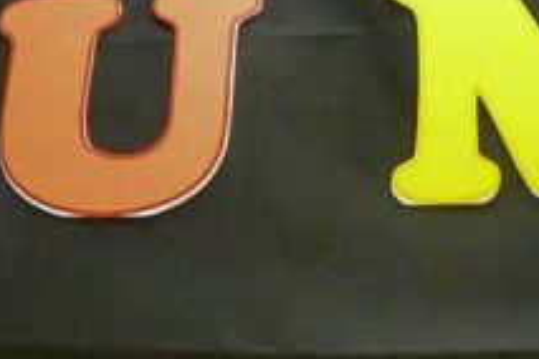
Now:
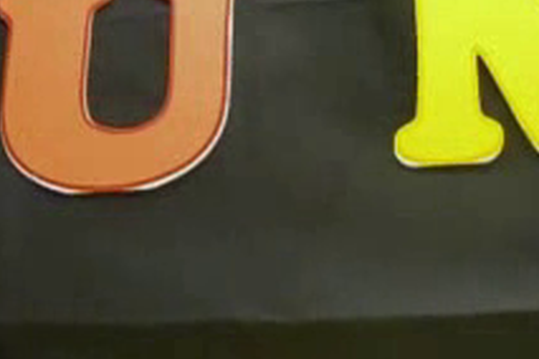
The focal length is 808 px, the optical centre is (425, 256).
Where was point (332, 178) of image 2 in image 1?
[328, 212]
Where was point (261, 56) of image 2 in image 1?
[263, 88]
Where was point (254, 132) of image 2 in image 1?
[252, 163]
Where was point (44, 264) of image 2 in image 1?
[37, 286]
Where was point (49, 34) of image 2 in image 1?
[51, 55]
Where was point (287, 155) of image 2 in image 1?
[284, 187]
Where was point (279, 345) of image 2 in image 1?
out of view
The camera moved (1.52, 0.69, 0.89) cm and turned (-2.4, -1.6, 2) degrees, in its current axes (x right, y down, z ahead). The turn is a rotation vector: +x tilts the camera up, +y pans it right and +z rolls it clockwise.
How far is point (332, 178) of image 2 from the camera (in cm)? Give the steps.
In image 1: (328, 212)
Lens distortion: too large to triangulate
Estimated depth ≈ 79.1 cm
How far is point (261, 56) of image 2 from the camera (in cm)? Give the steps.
In image 1: (263, 88)
Lens distortion: too large to triangulate
Estimated depth ≈ 79.6 cm
